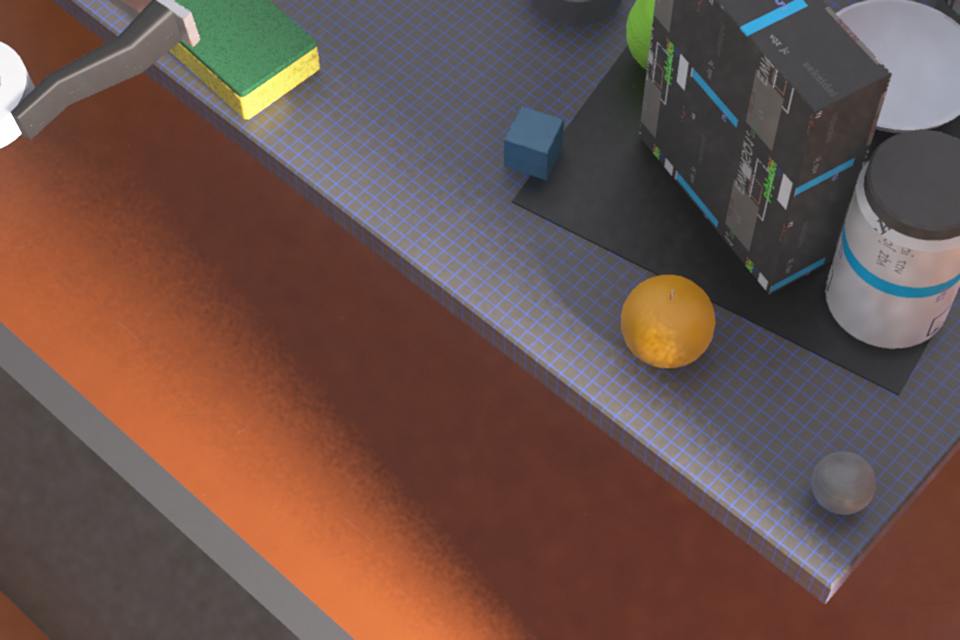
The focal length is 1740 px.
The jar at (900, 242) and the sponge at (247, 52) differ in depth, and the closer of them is the jar.
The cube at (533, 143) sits 1.25 m from the camera.
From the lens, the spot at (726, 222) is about 1.23 m away.
